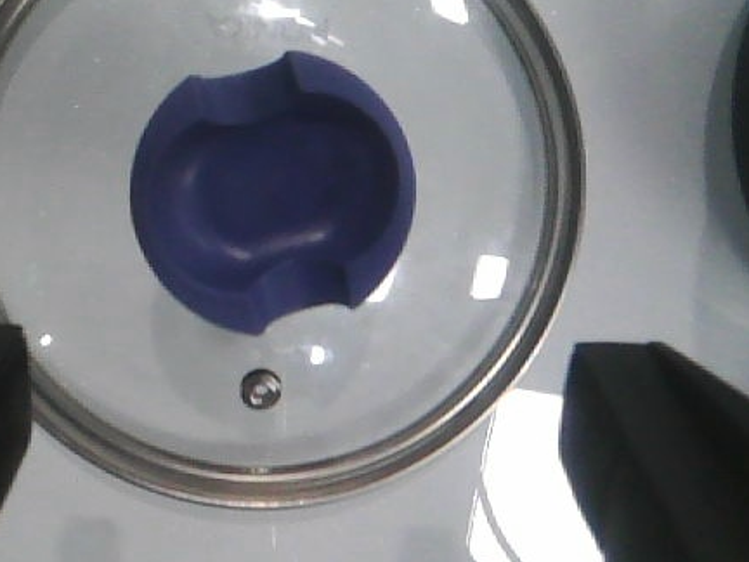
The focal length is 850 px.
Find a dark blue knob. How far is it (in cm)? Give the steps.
Pixel: (274, 176)
Edge pixels: (136, 226), (409, 159)
Size in pixels = √((409 - 136)² + (226 - 159)²) = 281 px
True size ≈ 6.1 cm
Depth = focal length × true size / size in pixels = 850 × 6.1 / 281 = 18.5 cm
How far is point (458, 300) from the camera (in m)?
0.241
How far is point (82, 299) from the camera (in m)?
0.235
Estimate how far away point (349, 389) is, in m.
0.240
